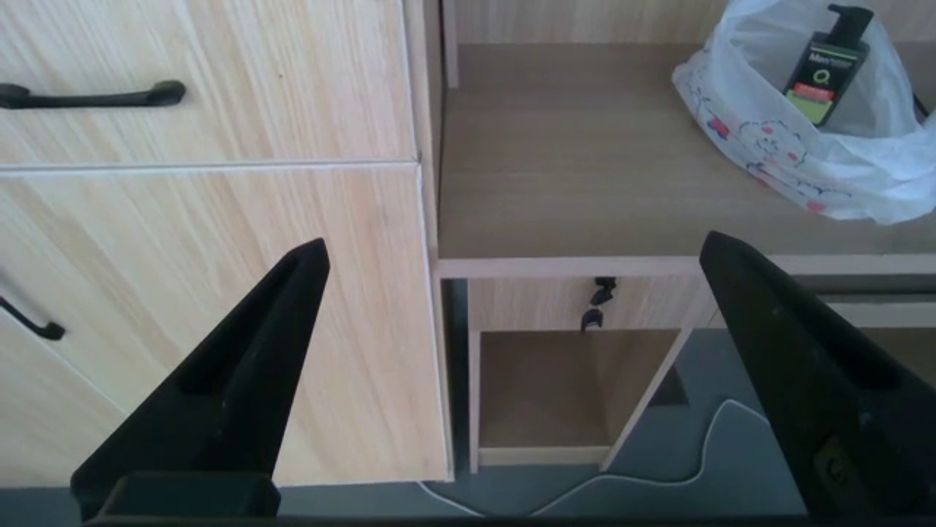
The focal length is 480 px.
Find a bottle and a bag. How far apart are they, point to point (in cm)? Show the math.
Bottle: at (837, 50), depth ≈ 55.2 cm
Bag: at (853, 169), depth ≈ 45.5 cm
Gap in the image plane ≈ 16.9 cm
Depth gap = 55.2 − 45.5 = 9.7 cm
Total distance = √(gap in the image plane² + depth gap²) = √(16.9² + 9.7²) = 19.5 cm
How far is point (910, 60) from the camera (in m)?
0.75
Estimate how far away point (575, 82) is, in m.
0.69
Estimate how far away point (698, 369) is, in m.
1.15
